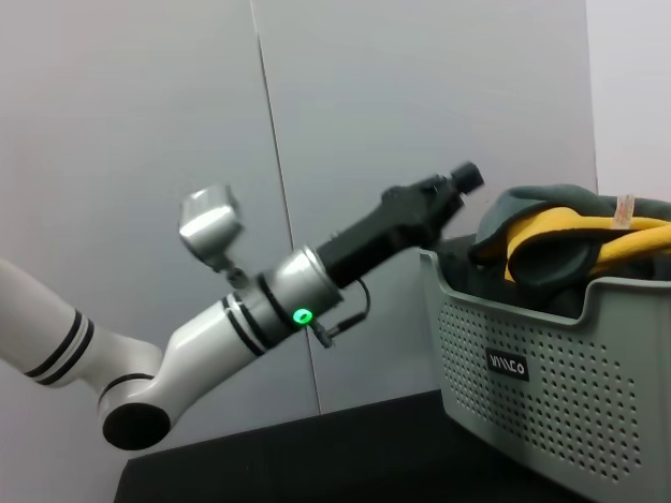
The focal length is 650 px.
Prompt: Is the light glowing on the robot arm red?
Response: No, the light glowing on the robot arm is green.

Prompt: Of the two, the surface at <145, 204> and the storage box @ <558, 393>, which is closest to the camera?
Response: The storage box @ <558, 393> is nearer the lens.

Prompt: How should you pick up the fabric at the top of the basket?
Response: Pinch a loose fold and lift gently.

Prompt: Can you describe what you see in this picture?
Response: A white and black robot arm reaches toward a grey perforated plastic basket holding dark and yellow fabric, on a black surface in front of pale wall panels.

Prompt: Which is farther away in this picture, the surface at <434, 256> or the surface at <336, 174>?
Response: The surface at <336, 174> is the more distant one.

